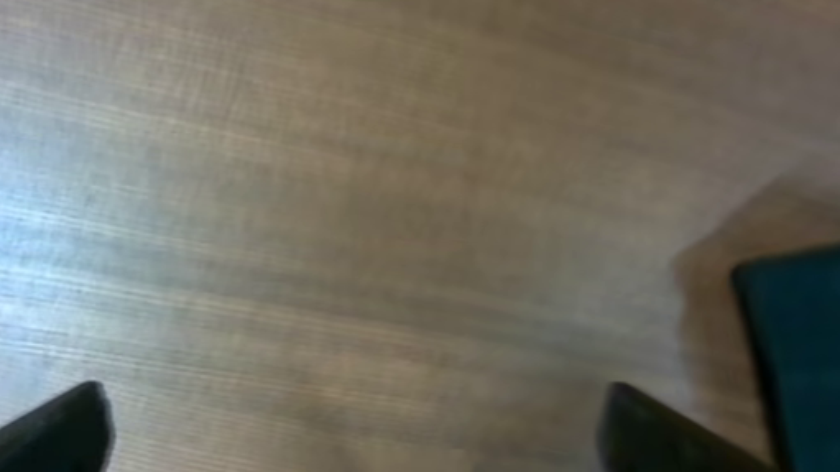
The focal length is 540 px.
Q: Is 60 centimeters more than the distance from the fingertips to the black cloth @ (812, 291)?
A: yes
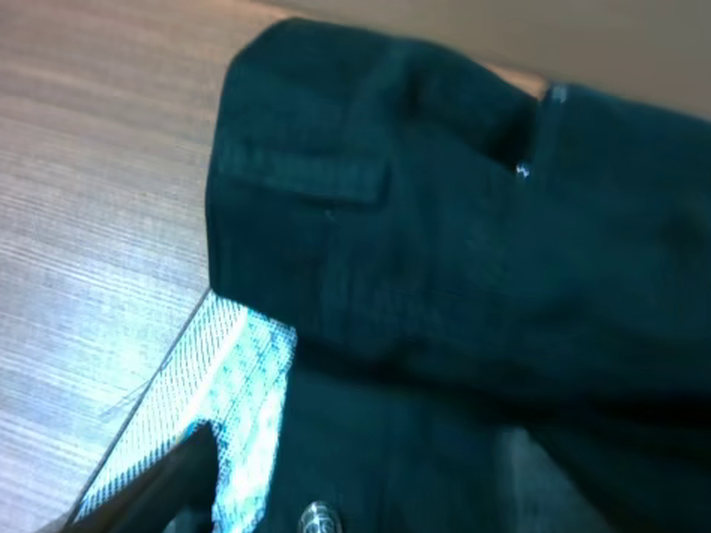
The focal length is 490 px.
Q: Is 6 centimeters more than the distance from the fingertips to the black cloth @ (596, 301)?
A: no
